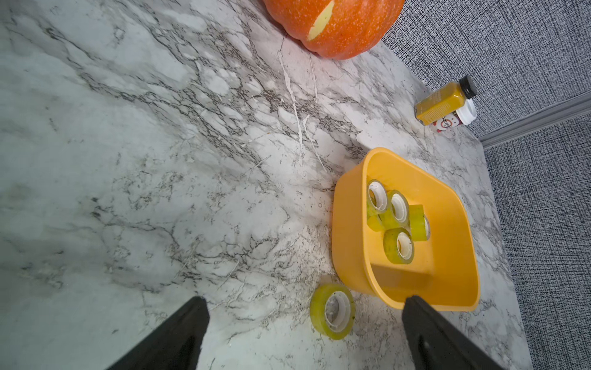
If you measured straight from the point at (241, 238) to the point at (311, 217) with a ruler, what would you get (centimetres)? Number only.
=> 8.2
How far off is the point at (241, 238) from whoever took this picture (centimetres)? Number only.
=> 18.9
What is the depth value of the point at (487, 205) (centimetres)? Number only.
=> 56.5
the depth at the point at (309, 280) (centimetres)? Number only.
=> 21.6
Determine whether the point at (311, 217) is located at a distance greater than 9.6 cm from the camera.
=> Yes
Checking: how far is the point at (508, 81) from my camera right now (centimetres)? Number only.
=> 53.6
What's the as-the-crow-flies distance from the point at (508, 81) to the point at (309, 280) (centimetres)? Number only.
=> 71.1
